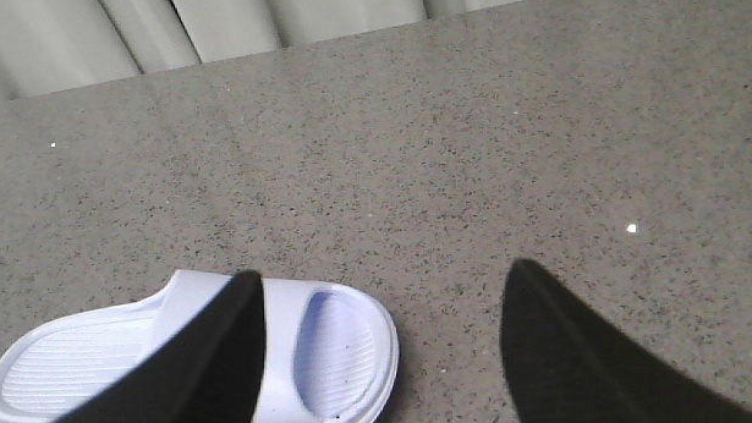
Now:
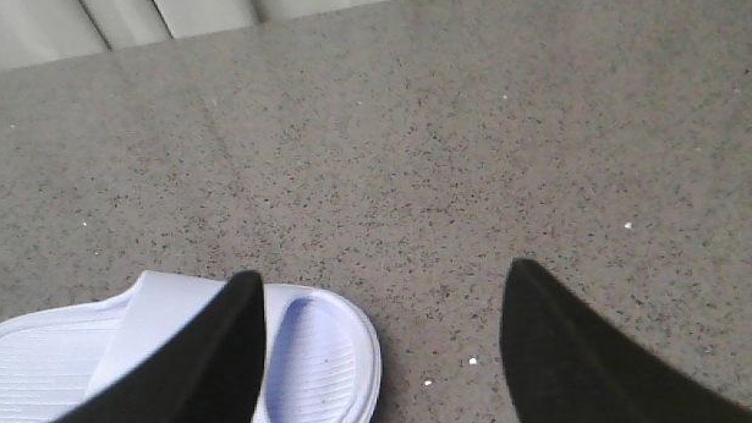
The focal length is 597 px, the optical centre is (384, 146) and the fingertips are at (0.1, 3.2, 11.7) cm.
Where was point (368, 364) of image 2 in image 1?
[386, 349]
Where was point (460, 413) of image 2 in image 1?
[473, 398]
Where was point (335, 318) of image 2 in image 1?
[354, 309]
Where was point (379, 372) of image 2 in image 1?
[397, 357]
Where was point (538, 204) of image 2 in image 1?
[547, 210]
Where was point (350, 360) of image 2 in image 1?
[369, 343]
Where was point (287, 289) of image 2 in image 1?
[308, 284]
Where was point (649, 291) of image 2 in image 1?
[651, 287]
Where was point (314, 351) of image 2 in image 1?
[336, 339]
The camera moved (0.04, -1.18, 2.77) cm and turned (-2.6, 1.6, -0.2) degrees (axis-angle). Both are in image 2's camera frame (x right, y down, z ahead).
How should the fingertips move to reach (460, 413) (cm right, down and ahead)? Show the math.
In image 1: (473, 398)
Lens distortion: small
Corrected for the turn = (473, 398) rotated by (2.6, -1.6, 0.2) degrees = (454, 366)
Shift in y = 366 - 413 = -47 px
Pixels from centre = 366 - 146 = 220 px
Depth = (focal length × move down - pixels from centre × move ahead) / shift = (597 × (-1.18) - 220 × 2.77) / (-47) = (-704.46 - 609.4) / (-47) = -1313.86 / (-47) = 28.0 cm
Right of the camera = (x - centre x) × depth / focal length = (460 - 384) × 28.0 / 597 = 3.6 cm
Down from the camera = (y - centre y) × depth / focal length = (413 - 146) × 28.0 / 597 = 12.5 cm
From the fingertips = (right, down, depth) - fingertips = (3.6, 12.5, 28.0) - (0.1, 3.2, 11.7) = (3.5, 9.3, 16.3) cm
If I closed now, would that point be between the fingertips? no
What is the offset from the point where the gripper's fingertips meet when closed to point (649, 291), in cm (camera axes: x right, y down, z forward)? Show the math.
In image 1: (651, 287)
Lens distortion: small
Corrected for the turn = (651, 287) rotated by (2.6, -1.6, 0.2) degrees = (628, 258)
Shift in y = 258 - 291 = -33 px
Pixels from centre = 258 - 146 = 112 px
Depth = (focal length × move down - pixels from centre × move ahead) / shift = (597 × (-1.18) - 112 × 2.77) / (-33) = (-704.46 - 310.24) / (-33) = -1014.7 / (-33) = 30.7 cm
Right of the camera ≈ 13.4 cm
Down from the camera ≈ 7.4 cm
From the fingertips = (right, down, depth) - fingertips = (13.4, 7.4, 30.7) - (0.1, 3.2, 11.7) = (13.3, 4.2, 19.0) cm
If I closed now, would that point be between the fingertips? no
